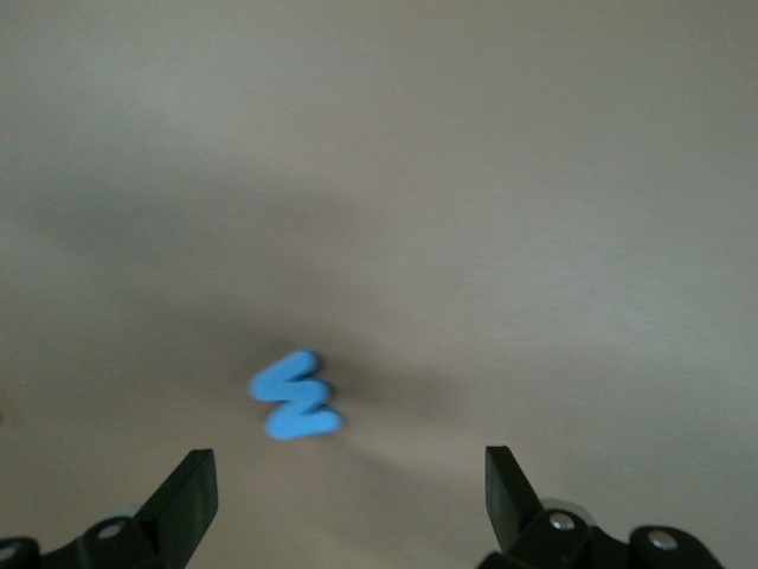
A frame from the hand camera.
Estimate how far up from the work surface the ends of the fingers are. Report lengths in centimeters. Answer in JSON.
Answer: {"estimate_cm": 5.2}
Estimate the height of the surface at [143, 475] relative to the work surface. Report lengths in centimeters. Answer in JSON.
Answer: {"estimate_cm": 0.0}
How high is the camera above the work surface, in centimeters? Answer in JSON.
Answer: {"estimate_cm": 21.1}
